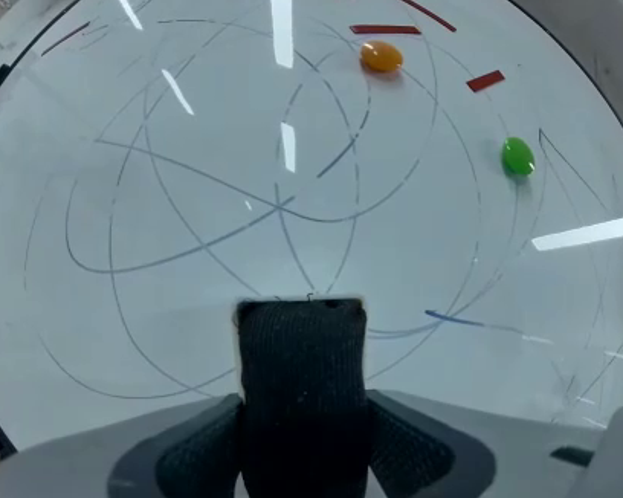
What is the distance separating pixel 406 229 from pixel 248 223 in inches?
3.27

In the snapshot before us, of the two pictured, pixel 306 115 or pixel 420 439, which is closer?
pixel 420 439

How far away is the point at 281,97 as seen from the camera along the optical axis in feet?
0.423

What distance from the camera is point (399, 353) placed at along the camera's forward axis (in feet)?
0.358

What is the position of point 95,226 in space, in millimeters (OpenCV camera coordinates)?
(-128, -18, 107)

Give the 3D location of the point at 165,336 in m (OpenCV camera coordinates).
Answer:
(-0.076, 0.044, 0.101)

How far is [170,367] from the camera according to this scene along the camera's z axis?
98mm

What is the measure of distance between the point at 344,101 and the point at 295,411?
0.168m

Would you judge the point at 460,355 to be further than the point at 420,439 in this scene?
Yes

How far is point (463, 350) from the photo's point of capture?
4.42 inches

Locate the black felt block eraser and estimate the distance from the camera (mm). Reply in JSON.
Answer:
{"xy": [301, 414], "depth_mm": 82}

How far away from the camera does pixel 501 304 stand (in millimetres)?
119

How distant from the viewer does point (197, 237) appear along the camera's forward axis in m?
0.111

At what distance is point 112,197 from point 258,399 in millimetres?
139

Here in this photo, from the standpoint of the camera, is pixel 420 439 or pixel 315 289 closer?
pixel 420 439

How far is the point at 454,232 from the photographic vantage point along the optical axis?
0.404 ft

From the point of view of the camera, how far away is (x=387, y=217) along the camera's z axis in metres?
0.121

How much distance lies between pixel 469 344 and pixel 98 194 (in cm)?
24.1
